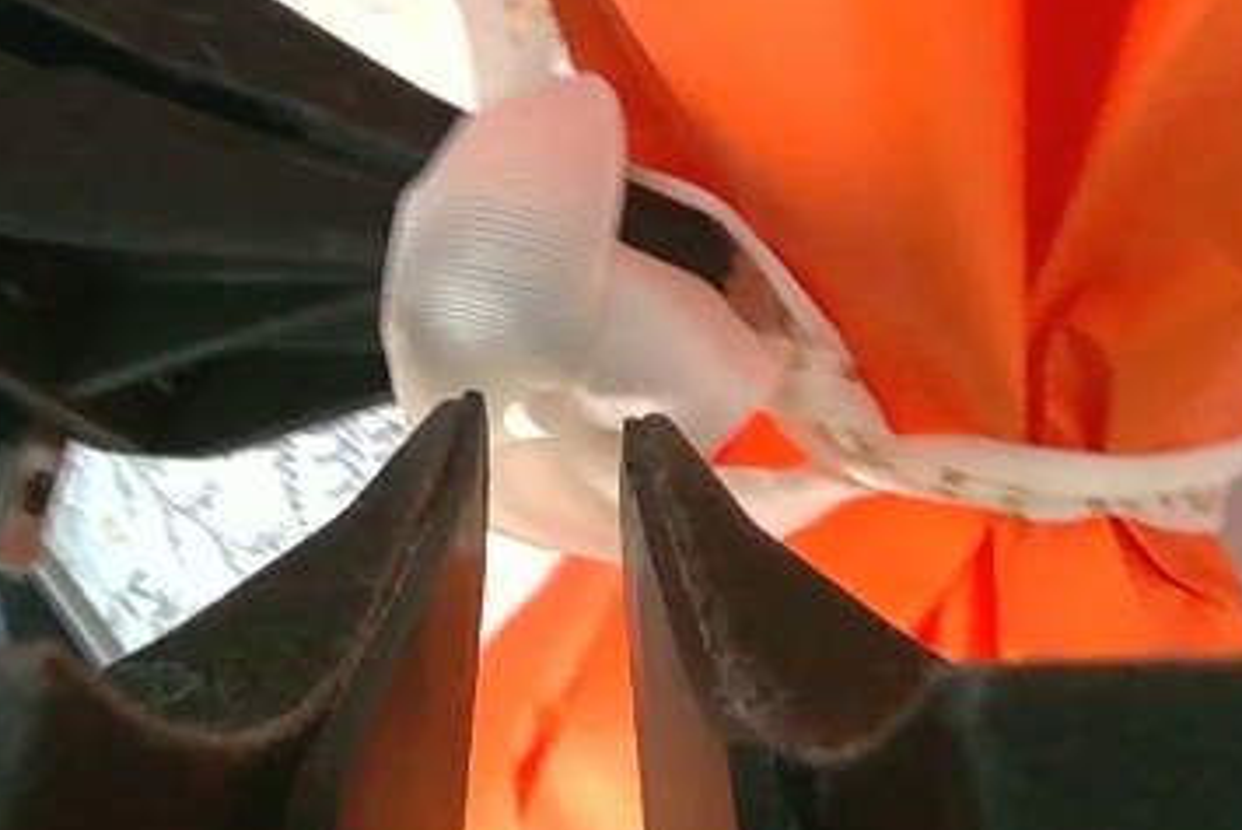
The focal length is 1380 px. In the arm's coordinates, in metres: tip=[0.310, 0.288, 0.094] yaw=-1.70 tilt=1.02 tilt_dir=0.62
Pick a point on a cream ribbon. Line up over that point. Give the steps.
Cream ribbon: pixel (516, 299)
Spot straight below the gripper: (551, 437)
Gap right in the picture: about 0.000 m
Gap up in the picture: about 0.016 m
Picture right, in the arm's axes = (cos(yaw), sin(yaw)) = (cos(-1.70), sin(-1.70)) = (-0.129, -0.992)
Picture up, in the arm's axes = (-sin(yaw), cos(yaw)) = (0.992, -0.129)
Move = gap right * picture right + gap up * picture up = 0.000 * (-0.129, -0.992) + 0.016 * (0.992, -0.129) = (0.016, -0.002) m
Goal = tip + move = (0.310, 0.288) + (0.016, -0.002) = (0.326, 0.286) m
Distance to move = sqrt(0.016^2 + (-0.002)^2) = 0.016 m
Lined up to begin with (within 0.02 m)? 0.016 < 0.02, so yes
